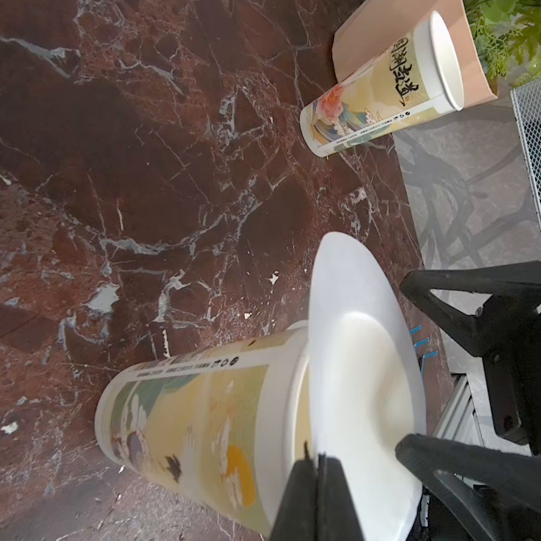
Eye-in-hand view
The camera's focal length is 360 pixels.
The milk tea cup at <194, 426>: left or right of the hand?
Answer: Left.
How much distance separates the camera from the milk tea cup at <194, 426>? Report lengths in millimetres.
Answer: About 144 millimeters.
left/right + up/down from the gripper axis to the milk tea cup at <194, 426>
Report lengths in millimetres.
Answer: 49 millimeters left, 28 millimeters down.
